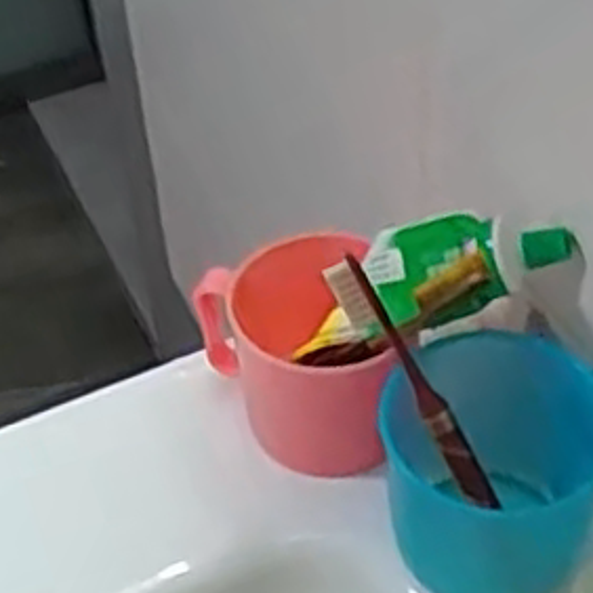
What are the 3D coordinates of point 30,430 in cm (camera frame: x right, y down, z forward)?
(-15.0, 7.6, 70.7)

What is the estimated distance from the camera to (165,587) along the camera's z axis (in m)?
0.65

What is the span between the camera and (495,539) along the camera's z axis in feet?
1.91

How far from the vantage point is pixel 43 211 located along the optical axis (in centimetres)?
187.9

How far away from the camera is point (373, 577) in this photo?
632 millimetres

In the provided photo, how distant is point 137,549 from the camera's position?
67.2cm

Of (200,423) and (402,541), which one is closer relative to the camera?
(402,541)

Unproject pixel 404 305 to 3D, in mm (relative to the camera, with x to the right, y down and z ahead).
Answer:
(53, 4, 620)

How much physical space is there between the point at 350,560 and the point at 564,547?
0.11 meters

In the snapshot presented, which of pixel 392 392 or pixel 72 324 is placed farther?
pixel 72 324

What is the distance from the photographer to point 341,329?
630mm

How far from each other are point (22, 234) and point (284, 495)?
1.29 metres

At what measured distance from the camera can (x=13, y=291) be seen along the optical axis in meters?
1.90

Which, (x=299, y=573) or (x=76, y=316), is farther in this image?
(x=76, y=316)

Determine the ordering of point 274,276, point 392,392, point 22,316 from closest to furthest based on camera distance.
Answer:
point 392,392, point 274,276, point 22,316

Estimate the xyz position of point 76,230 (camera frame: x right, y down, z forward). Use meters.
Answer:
(-0.328, -0.099, 1.867)

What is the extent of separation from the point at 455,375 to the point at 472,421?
3.4cm

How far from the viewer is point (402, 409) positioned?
0.58 meters

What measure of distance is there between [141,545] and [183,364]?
0.361ft

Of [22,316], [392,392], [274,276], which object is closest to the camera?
[392,392]

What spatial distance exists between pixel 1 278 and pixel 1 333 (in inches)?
3.89

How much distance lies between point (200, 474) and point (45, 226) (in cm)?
124.6

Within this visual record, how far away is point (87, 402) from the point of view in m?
0.71
